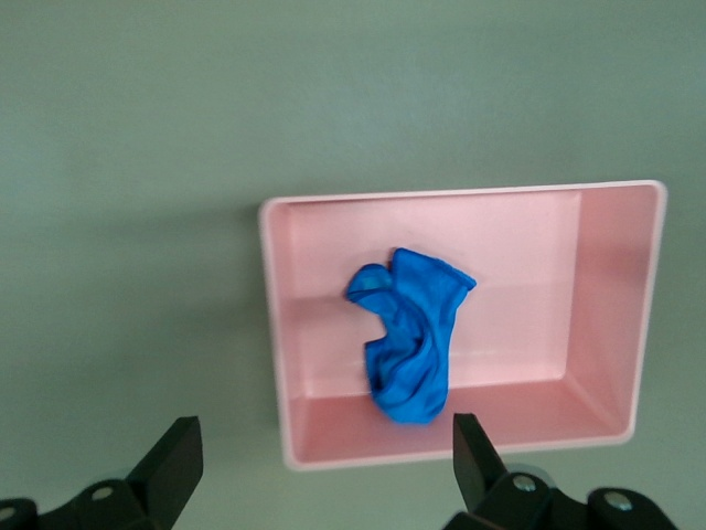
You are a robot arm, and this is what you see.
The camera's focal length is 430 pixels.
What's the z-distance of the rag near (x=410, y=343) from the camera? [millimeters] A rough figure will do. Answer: 424
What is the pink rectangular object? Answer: a plastic bin
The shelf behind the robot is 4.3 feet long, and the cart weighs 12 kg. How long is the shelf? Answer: 4.3 feet
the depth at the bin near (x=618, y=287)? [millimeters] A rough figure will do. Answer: 392
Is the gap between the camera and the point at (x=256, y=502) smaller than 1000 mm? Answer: Yes
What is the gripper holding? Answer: nothing
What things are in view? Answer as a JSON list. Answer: ["pink bin", "blue cloth", "black gripper fingers", "green surface"]
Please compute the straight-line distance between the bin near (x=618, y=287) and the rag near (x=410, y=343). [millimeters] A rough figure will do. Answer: 199
